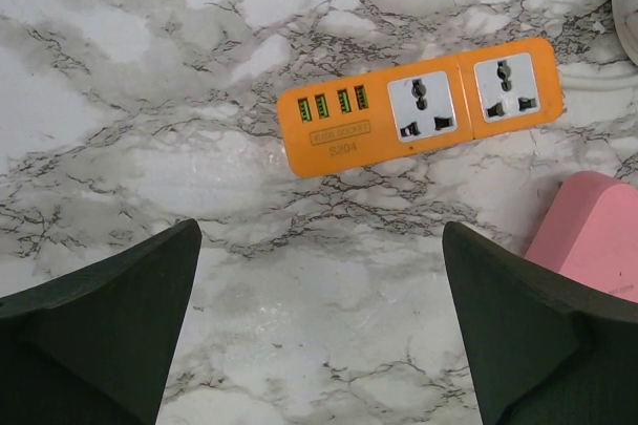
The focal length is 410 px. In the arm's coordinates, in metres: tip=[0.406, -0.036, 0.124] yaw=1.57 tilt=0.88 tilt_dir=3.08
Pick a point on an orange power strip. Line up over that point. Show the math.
Orange power strip: at (362, 120)
Going straight down, the gripper lands at: (315, 210)
Offset right in the image ≈ 0.025 m
Offset up in the image ≈ 0.051 m
Image right, in the arm's axes = (cos(yaw), sin(yaw)) = (cos(1.57), sin(1.57)) = (0.001, 1.000)
Image up, in the arm's axes = (-sin(yaw), cos(yaw)) = (-1.000, 0.001)
Move = offset right × image right + offset up × image up = 0.025 × (0.001, 1.000) + 0.051 × (-1.000, 0.001) = (-0.051, 0.025) m
Target = tip + move = (0.406, -0.036) + (-0.051, 0.025) = (0.355, -0.011) m
Distance to move = √((-0.051)² + 0.025²) = 0.057 m
Lined up before the move (within 0.02 m)? 0.057 ≥ 0.02, so no
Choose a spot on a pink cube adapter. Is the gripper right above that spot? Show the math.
Pink cube adapter: at (602, 236)
Going straight down, the gripper lands at: (315, 210)
Offset right in the image ≈ 0.155 m
Offset up in the image ≈ -0.013 m
Image right, in the arm's axes = (cos(yaw), sin(yaw)) = (cos(1.57), sin(1.57)) = (0.001, 1.000)
Image up, in the arm's axes = (-sin(yaw), cos(yaw)) = (-1.000, 0.001)
Move = offset right × image right + offset up × image up = 0.155 × (0.001, 1.000) + (-0.013) × (-1.000, 0.001) = (0.013, 0.155) m
Target = tip + move = (0.406, -0.036) + (0.013, 0.155) = (0.419, 0.119) m
Distance to move = √(0.013² + 0.155²) = 0.156 m
Lined up (within 0.02 m)? 0.156 ≥ 0.02, so no
